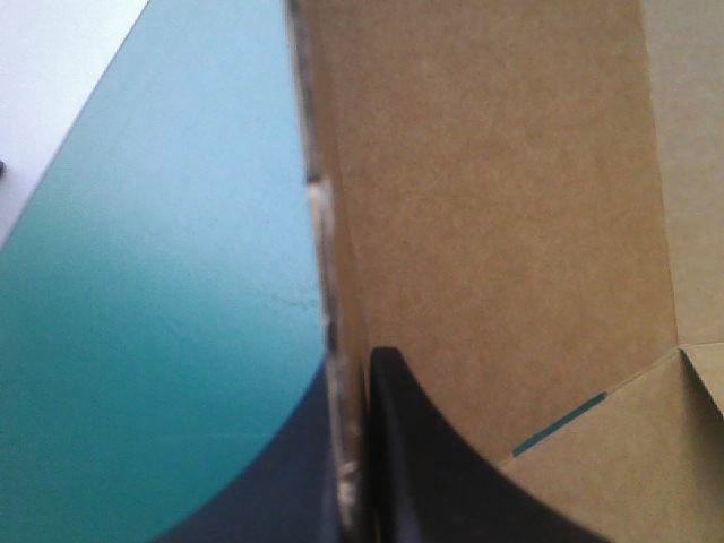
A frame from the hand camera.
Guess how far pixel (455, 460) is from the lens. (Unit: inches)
3.0
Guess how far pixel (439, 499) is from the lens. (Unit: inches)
2.6
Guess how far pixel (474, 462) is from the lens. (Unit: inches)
3.0
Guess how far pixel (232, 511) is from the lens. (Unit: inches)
2.5
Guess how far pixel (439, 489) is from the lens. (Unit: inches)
2.7
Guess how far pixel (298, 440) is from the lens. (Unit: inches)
3.2
